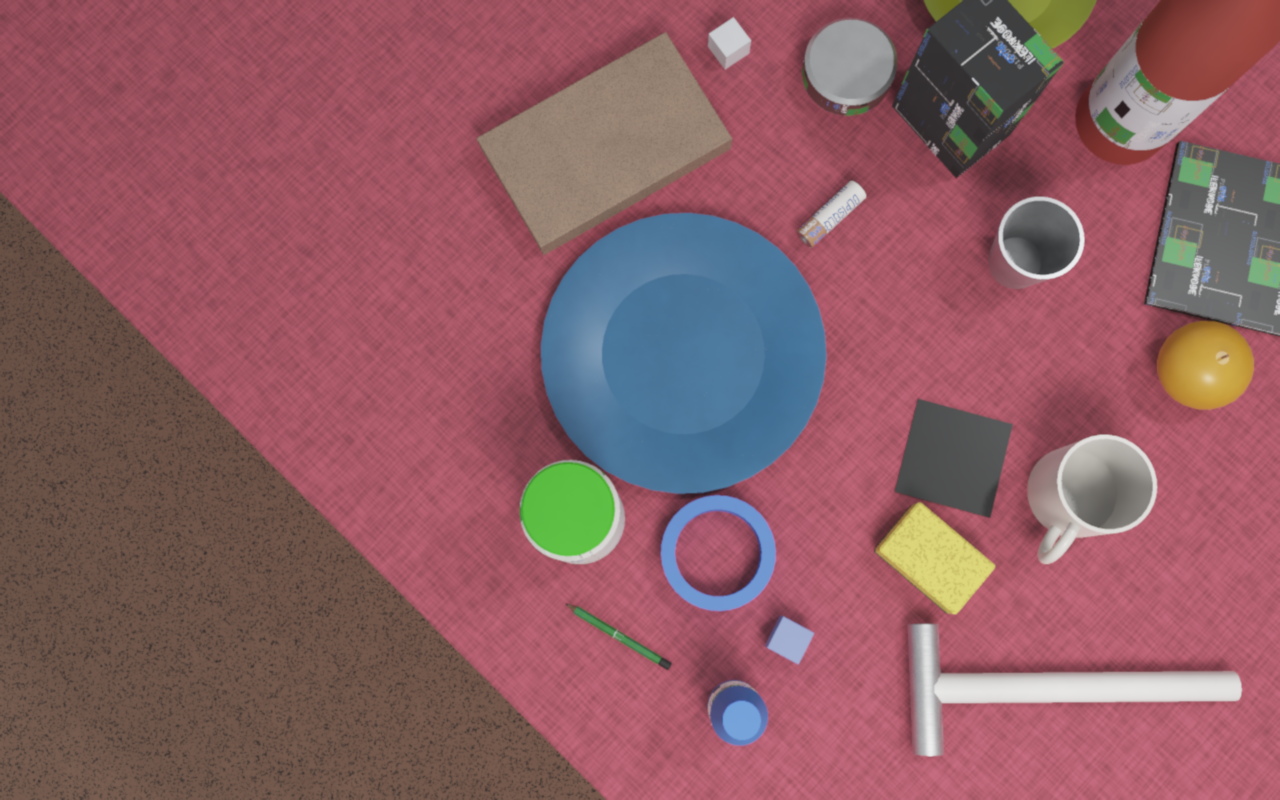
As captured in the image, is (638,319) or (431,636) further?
(431,636)

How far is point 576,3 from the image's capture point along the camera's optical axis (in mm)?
1216

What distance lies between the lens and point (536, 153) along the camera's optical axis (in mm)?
1164

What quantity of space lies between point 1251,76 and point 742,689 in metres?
0.745

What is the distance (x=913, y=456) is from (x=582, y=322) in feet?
1.059

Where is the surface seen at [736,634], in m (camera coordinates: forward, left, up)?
(1.124, -0.085, -0.208)

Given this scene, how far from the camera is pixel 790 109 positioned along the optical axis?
1.196 metres

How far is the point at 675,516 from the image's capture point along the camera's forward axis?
111.7 centimetres

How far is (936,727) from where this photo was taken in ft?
3.556

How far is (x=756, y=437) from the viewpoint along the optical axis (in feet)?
3.734

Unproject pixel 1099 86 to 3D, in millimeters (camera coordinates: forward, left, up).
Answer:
(1121, -406, 277)

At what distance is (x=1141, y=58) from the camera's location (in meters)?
1.025

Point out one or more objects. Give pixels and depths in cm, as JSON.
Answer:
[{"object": "plate", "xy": [683, 353], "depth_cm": 115.9}, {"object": "tile", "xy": [953, 458], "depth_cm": 114.1}]

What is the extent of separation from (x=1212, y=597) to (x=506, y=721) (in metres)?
1.164

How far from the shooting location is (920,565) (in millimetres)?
1096

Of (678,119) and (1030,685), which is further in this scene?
(678,119)

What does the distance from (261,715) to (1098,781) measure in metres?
1.342

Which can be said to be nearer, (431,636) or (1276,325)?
(1276,325)
